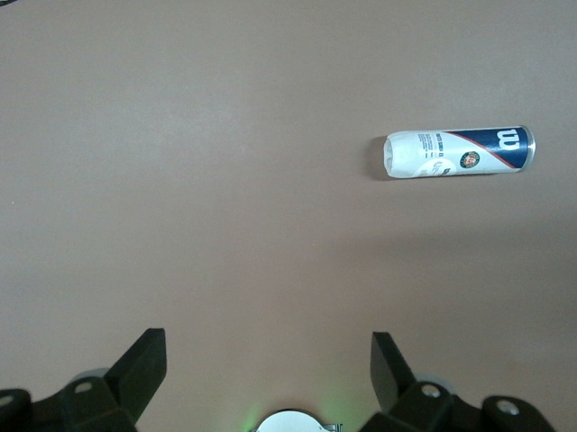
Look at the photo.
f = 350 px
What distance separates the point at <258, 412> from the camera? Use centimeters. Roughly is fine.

71 centimeters

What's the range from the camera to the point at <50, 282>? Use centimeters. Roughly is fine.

66 centimeters

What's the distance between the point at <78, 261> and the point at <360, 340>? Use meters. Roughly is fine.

0.55 meters

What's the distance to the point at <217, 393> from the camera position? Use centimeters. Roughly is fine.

70 centimeters

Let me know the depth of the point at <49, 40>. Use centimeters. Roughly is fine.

58 centimeters

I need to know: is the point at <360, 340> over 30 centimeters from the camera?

yes

